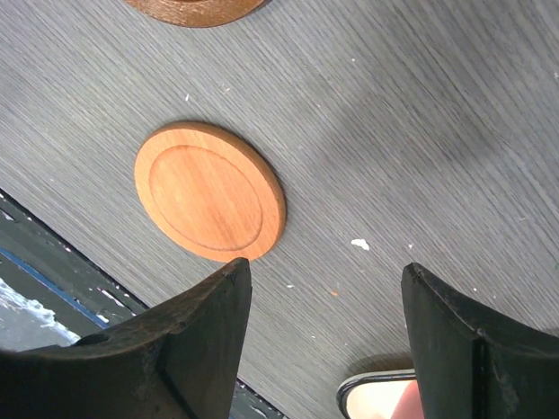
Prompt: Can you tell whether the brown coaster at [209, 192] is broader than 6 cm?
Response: Yes.

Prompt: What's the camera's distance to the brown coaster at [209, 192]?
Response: 21.4 cm.

